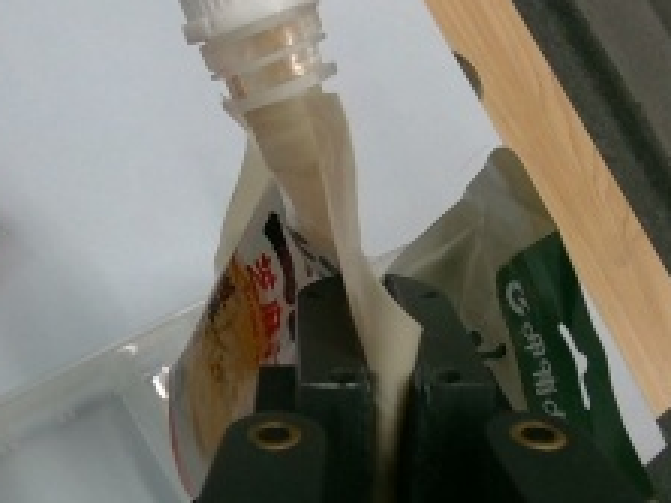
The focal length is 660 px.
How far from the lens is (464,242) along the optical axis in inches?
9.04

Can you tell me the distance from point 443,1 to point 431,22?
0.046 meters

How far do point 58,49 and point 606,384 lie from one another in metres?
0.283

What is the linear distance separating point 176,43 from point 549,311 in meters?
0.243

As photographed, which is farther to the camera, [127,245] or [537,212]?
[127,245]

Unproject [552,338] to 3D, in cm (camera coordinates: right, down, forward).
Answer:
(6.4, 2.6, 19.4)

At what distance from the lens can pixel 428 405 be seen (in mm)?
76

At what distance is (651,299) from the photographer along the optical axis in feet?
1.431

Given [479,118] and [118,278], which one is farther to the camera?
[479,118]

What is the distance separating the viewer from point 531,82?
0.454m

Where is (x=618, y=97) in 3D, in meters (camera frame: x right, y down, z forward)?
(0.573, -0.311, 1.370)

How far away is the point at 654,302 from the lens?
0.436m

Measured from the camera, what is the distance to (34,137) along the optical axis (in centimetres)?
29.9

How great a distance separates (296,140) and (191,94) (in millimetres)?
262

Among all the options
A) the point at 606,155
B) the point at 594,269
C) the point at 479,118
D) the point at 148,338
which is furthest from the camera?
the point at 606,155

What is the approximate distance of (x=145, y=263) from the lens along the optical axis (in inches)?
11.84

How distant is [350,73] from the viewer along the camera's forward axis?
0.375 meters
